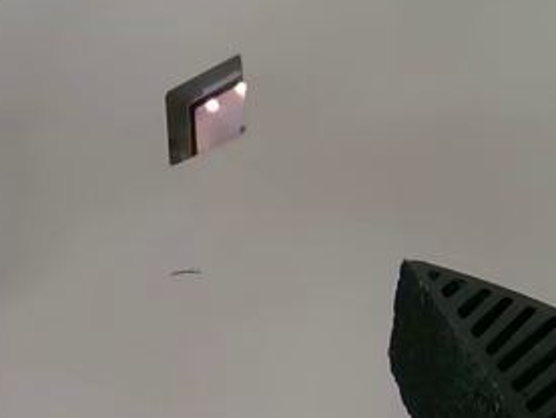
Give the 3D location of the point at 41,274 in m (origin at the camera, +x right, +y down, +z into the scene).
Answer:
(-0.170, 0.046, 0.548)

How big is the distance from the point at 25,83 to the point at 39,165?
7.8 centimetres

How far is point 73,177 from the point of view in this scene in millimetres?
550

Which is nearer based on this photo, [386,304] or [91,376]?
[386,304]

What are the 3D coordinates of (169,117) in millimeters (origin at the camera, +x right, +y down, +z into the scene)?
(-69, -57, 502)

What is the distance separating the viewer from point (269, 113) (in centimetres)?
45.3

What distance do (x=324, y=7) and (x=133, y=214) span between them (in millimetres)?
171

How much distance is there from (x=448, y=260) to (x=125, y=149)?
24.2 centimetres

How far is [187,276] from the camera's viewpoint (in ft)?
1.52

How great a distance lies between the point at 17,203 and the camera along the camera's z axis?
1.921ft

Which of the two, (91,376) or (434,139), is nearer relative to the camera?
(434,139)

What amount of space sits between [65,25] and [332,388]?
0.36 m

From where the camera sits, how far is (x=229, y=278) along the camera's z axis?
1.453 feet

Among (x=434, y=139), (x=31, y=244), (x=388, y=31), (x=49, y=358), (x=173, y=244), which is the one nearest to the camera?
(x=434, y=139)

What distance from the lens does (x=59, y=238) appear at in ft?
1.79

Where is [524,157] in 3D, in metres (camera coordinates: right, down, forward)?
(0.105, -0.021, 0.360)

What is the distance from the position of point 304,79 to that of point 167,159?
0.343 feet

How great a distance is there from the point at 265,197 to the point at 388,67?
0.09 metres

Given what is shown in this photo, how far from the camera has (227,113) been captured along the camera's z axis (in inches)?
18.64

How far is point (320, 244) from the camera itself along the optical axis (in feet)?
1.35

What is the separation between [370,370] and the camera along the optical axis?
1.244 ft

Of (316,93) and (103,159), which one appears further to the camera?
(103,159)

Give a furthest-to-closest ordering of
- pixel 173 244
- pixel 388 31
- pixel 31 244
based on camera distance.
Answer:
pixel 31 244, pixel 173 244, pixel 388 31
